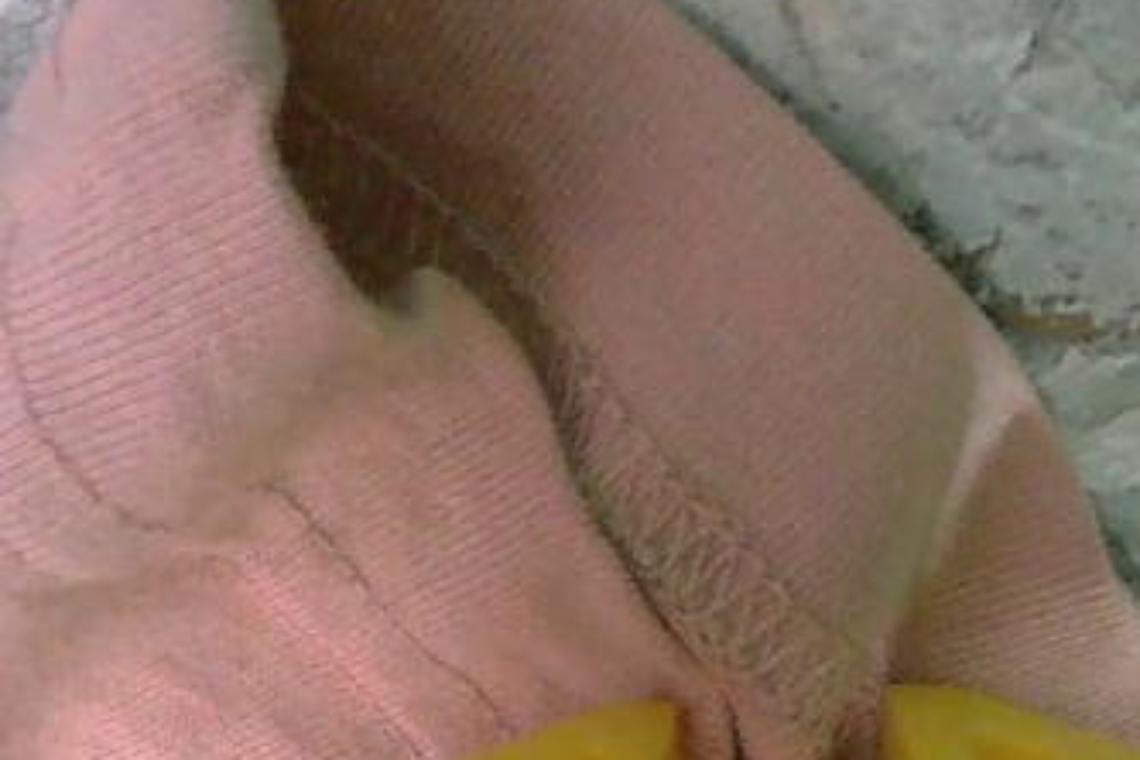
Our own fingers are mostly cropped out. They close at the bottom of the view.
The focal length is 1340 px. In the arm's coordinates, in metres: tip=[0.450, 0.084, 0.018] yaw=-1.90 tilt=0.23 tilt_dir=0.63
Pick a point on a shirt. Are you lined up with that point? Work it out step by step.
Shirt: pixel (186, 457)
Where the gripper would land: (786, 757)
Gap right in the picture ≈ -0.028 m
Gap up in the picture ≈ 0.030 m
Picture right, in the arm's axes = (cos(yaw), sin(yaw)) = (cos(-1.90), sin(-1.90)) = (-0.323, -0.946)
Picture up, in the arm's axes = (-sin(yaw), cos(yaw)) = (0.946, -0.323)
Move = gap right * picture right + gap up * picture up = -0.028 * (-0.323, -0.946) + 0.030 * (0.946, -0.323) = (0.037, 0.017) m
Goal = tip + move = (0.450, 0.084) + (0.037, 0.017) = (0.487, 0.101) m
Distance to move = sqrt(0.037^2 + 0.017^2) = 0.041 m
Lined up (within 0.02 m)? 0.041 >= 0.02, so no
